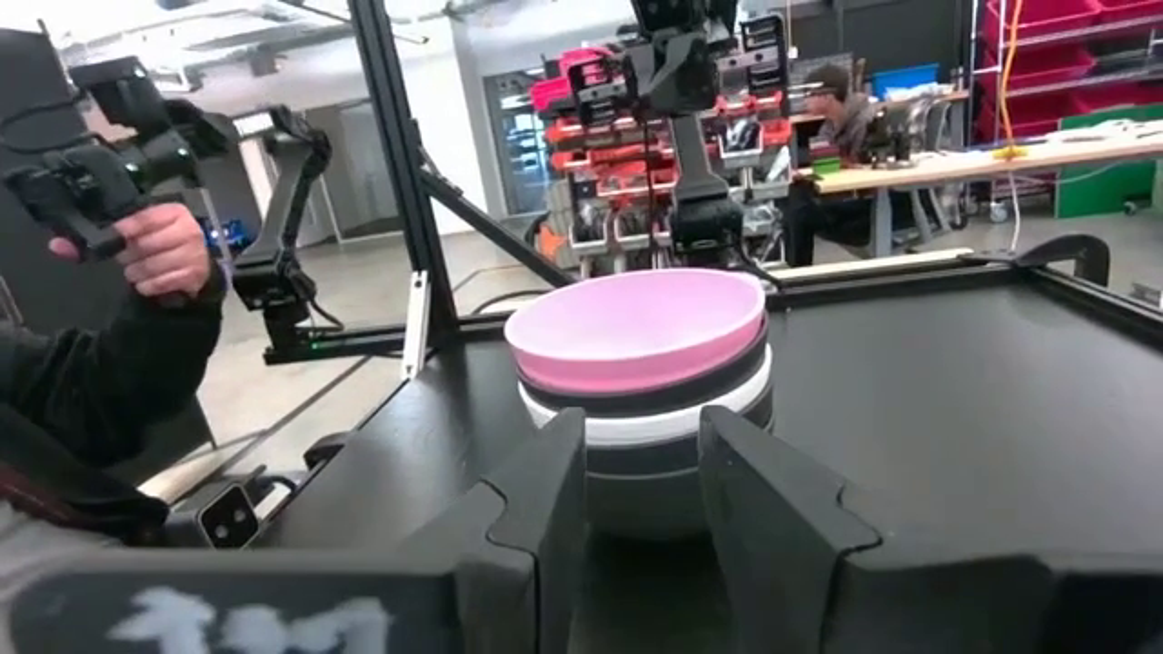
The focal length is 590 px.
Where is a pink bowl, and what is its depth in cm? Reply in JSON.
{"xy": [627, 333], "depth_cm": 39.2}
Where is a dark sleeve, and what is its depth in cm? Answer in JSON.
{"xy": [95, 382], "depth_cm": 52.3}
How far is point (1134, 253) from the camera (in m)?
2.999
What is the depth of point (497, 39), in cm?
491.1
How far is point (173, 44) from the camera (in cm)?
479.6
